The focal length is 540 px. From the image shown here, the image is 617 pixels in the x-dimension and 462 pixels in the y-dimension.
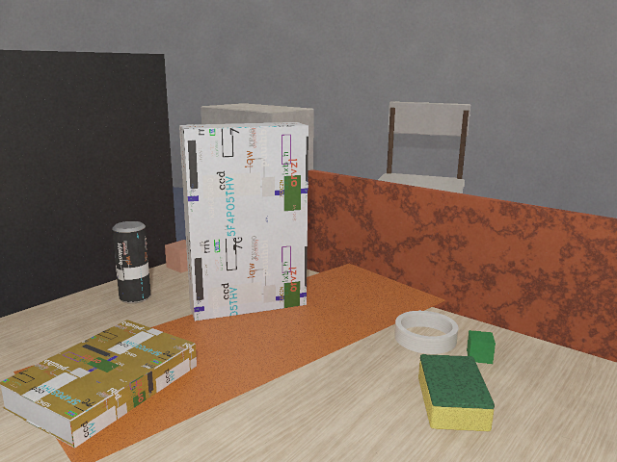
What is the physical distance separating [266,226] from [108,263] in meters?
0.534

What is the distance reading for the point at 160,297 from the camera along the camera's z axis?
0.940 meters

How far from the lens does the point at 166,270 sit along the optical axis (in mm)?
1061

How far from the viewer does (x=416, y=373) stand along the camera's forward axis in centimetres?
71.8

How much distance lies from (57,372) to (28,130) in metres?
0.568

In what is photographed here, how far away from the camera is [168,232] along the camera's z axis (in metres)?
1.328

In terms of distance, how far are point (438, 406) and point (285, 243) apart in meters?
0.371

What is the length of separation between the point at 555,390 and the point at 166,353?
0.502 m

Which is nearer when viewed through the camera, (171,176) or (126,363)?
(126,363)

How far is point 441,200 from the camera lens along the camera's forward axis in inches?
47.72

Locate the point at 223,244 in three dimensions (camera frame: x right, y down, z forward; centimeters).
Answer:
(-13.3, 2.2, 83.5)

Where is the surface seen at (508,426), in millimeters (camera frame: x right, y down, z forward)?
(229, 225, 615)

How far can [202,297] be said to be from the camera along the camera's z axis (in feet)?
2.784

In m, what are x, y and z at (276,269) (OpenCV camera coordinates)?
(-0.053, 0.062, 0.878)

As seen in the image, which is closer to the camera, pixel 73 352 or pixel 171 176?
pixel 73 352

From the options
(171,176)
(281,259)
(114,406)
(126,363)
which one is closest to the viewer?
(114,406)

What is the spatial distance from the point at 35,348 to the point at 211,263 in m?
0.277

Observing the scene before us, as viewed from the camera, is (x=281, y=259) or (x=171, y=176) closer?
(x=281, y=259)

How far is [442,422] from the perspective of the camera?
1.982ft

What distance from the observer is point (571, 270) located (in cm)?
107.1

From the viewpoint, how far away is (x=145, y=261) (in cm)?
90.7

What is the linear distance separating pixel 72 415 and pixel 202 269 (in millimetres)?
310

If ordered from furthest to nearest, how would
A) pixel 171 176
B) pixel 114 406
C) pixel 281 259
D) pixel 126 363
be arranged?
pixel 171 176 > pixel 281 259 > pixel 126 363 > pixel 114 406
